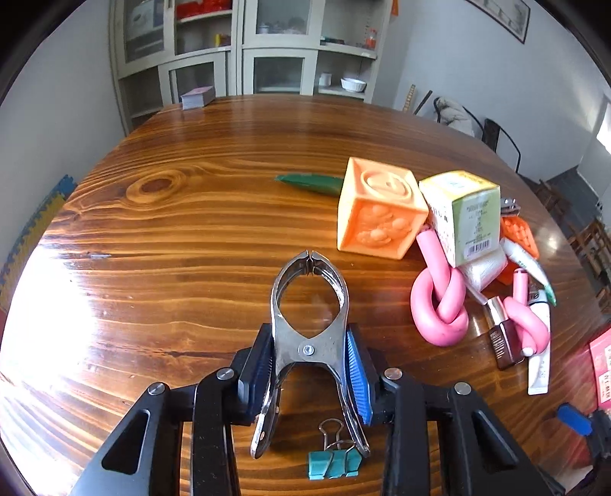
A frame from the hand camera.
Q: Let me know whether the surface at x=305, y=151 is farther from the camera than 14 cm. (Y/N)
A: Y.
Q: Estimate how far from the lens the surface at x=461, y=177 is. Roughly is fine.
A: It's about 13 cm away.
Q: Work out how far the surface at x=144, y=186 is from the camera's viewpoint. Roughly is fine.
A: Roughly 21 cm.
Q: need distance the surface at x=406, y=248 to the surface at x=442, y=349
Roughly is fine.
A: Looks like 8 cm.
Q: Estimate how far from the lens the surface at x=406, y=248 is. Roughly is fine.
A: About 16 cm.
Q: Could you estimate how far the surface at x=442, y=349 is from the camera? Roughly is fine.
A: 13 cm.
